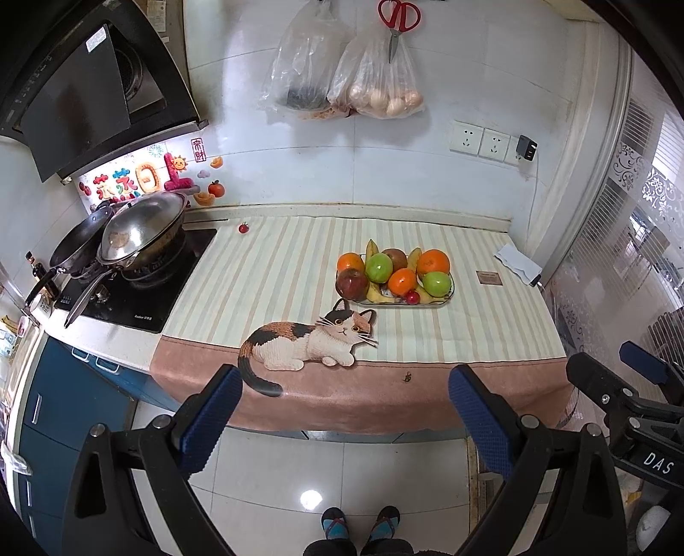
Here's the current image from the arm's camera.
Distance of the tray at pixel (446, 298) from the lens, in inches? ~21.5 inches
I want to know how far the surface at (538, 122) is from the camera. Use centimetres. ~47.9 centimetres
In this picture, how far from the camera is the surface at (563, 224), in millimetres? ~577 millimetres
